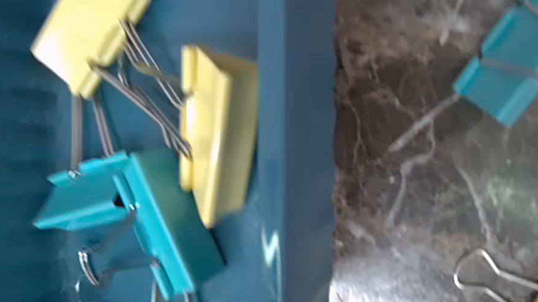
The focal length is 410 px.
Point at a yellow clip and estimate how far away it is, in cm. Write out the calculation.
Pixel: (81, 39)
Edges: (55, 2), (124, 43)
Span in pixels = √((124 − 55)² + (43 − 2)²) = 80 px
Actual span ≈ 3.2 cm
Depth = focal length × actual span ÷ span in pixels = 410 × 3.2 ÷ 80 = 16.4 cm
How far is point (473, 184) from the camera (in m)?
0.180
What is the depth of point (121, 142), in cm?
17.7
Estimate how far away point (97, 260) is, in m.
0.189
